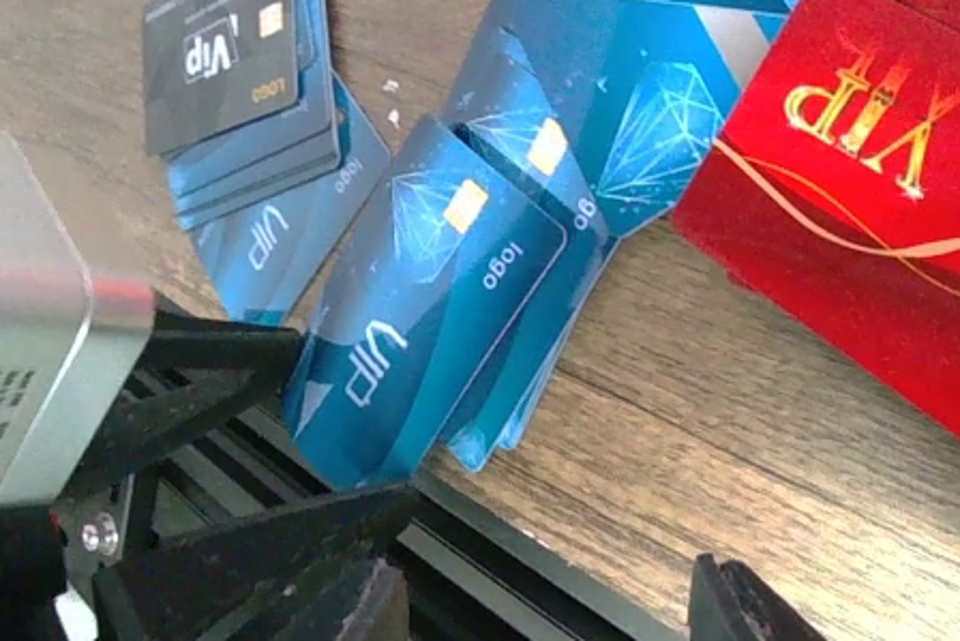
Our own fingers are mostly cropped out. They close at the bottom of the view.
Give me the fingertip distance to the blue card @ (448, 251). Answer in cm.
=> 10.7 cm
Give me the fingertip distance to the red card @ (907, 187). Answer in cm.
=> 9.4 cm
